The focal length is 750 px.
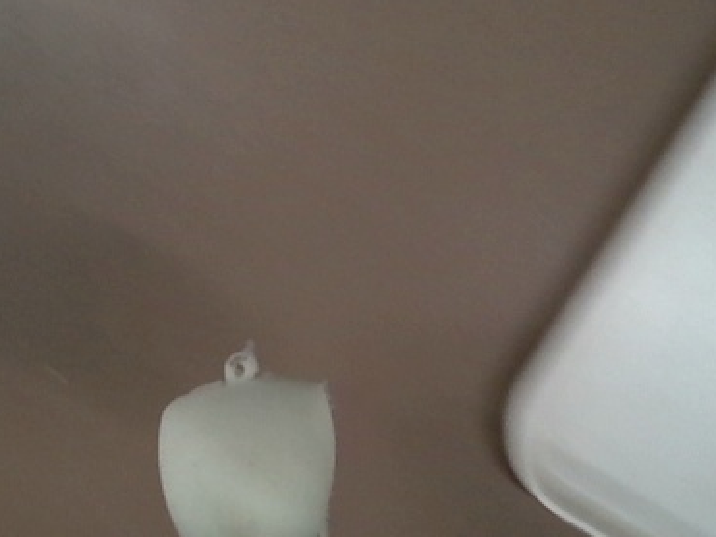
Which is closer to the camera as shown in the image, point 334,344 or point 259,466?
point 259,466

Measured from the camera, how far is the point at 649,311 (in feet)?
0.858

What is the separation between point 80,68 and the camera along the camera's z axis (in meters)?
0.264

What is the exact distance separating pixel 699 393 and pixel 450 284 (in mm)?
92

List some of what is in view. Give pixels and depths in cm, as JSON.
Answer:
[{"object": "pale bun", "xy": [247, 474], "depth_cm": 13.3}]

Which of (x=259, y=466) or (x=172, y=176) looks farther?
(x=172, y=176)

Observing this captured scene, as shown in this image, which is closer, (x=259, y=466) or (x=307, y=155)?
(x=259, y=466)

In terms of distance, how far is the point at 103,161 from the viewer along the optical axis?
10.52 inches

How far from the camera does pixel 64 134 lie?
26.6cm

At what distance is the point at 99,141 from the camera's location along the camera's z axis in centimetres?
26.7

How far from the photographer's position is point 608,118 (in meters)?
0.263

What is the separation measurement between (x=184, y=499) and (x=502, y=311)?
0.160 metres

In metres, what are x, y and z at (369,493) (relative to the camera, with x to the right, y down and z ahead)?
(0.004, 0.084, 0.276)

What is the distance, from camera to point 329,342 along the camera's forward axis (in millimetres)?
271

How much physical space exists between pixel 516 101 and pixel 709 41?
0.066 meters

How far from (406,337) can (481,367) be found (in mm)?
29

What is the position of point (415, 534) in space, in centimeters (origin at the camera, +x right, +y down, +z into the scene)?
(2.1, 9.9, 27.7)

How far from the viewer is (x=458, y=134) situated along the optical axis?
0.868ft
